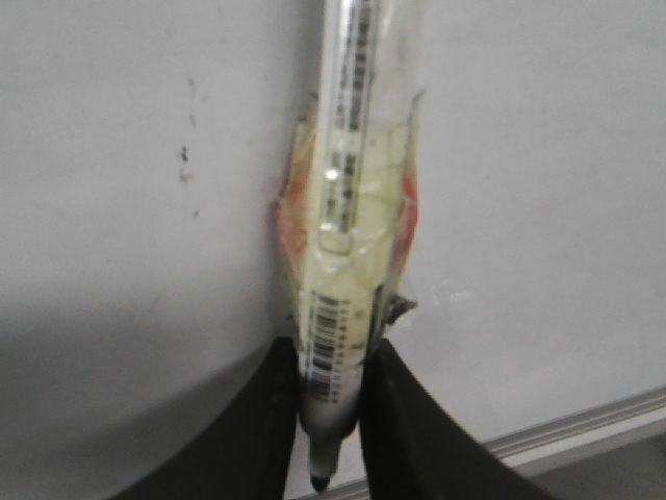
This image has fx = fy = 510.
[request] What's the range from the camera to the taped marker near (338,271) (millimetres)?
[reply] Approximately 87 millimetres.
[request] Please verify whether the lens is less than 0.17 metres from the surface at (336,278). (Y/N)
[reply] Y.
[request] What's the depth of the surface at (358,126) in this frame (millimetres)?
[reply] Approximately 79 millimetres.
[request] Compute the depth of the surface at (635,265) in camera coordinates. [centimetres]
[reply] Approximately 14 centimetres.
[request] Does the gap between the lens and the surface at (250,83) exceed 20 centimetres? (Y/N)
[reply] N.
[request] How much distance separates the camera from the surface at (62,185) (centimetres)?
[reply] Approximately 9 centimetres.
